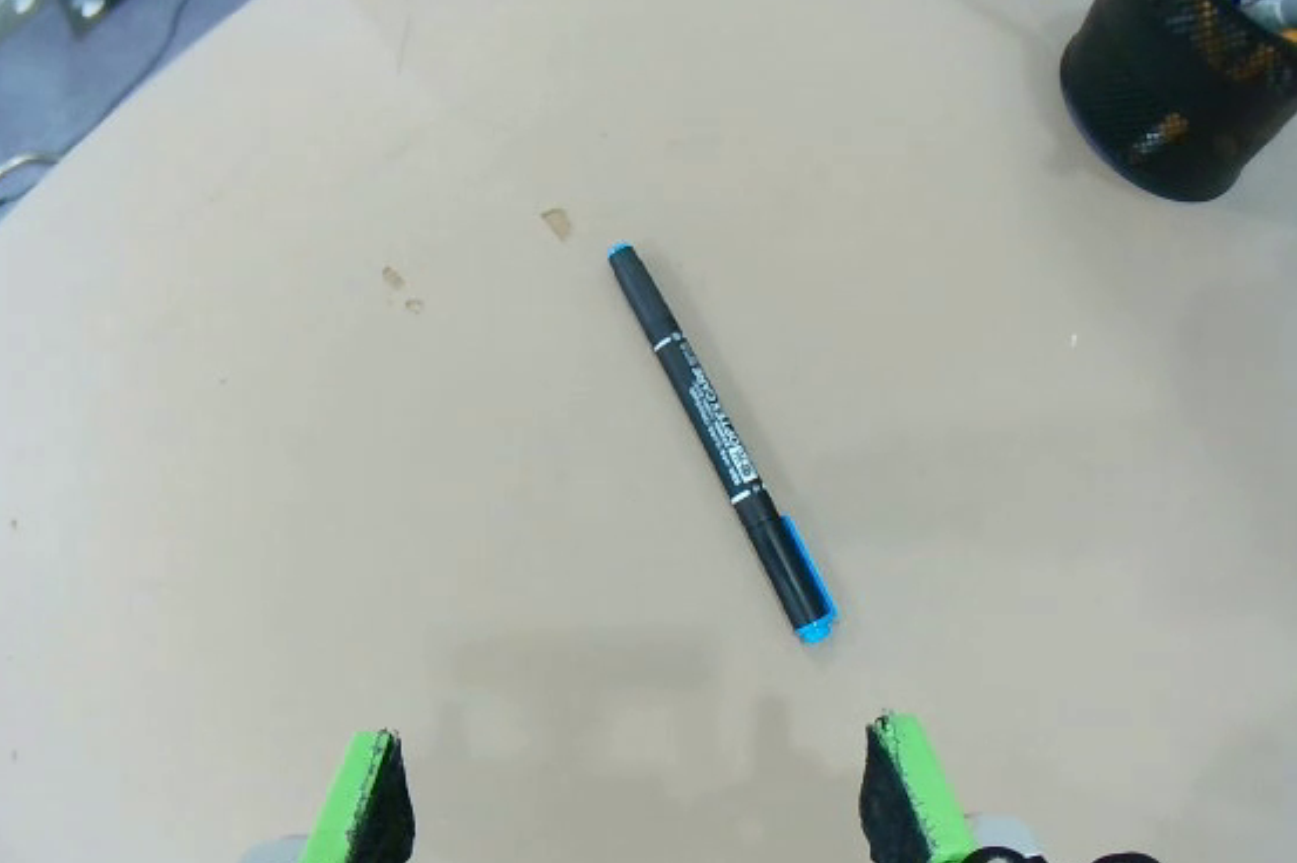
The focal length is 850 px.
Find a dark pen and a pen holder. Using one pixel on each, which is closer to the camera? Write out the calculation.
Dark pen: at (803, 594), depth ≈ 23.4 cm
Pen holder: at (1178, 85), depth ≈ 18.7 cm
Comparison: 18.7 < 23.4
Answer: pen holder
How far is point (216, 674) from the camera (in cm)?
26.7
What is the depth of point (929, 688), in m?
0.233
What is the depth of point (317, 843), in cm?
10.9
